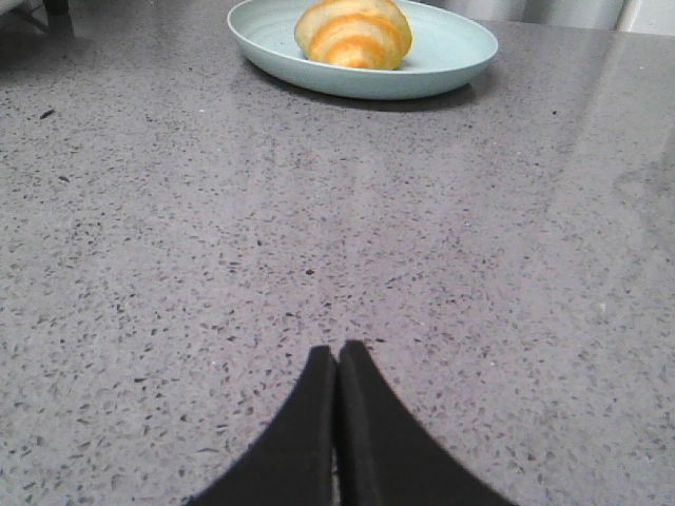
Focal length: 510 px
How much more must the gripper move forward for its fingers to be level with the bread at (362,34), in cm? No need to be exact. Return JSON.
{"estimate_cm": 27}
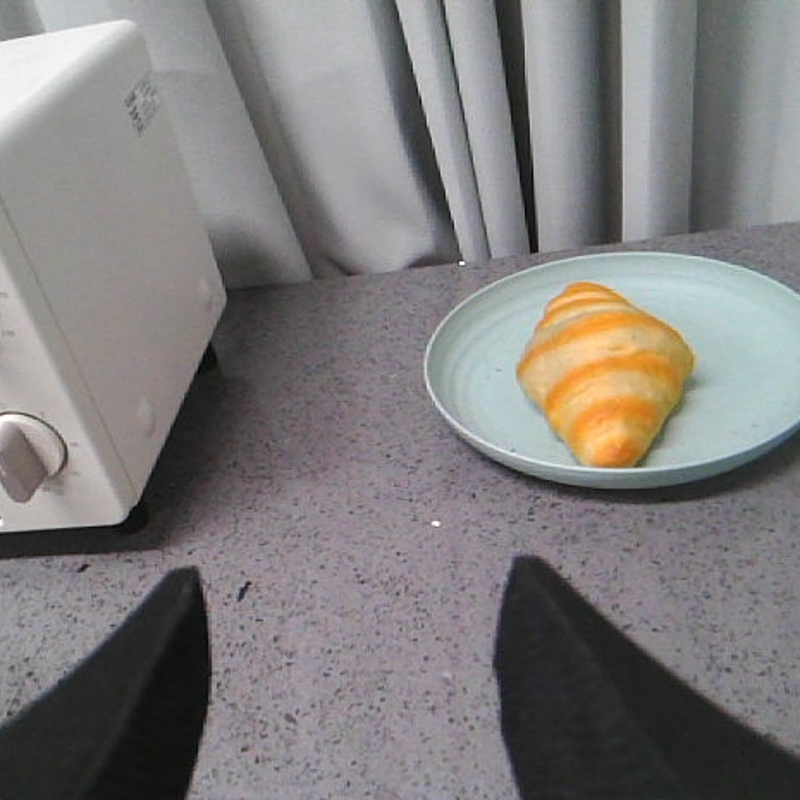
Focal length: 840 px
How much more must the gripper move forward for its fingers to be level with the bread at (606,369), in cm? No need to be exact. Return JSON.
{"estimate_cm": 28}
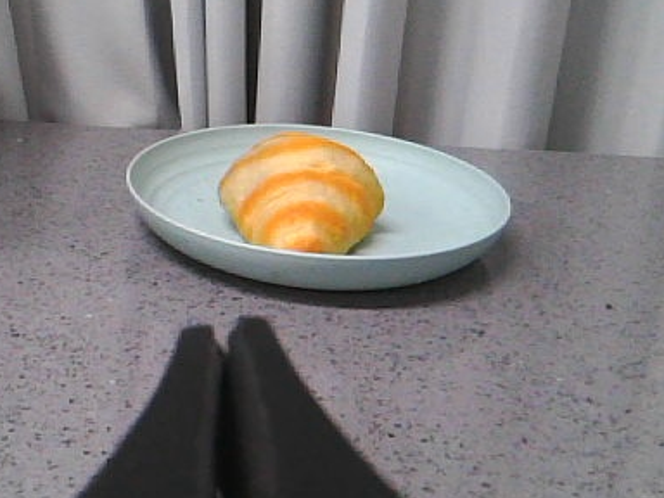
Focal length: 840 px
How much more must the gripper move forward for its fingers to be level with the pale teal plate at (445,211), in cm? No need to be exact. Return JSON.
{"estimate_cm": 33}
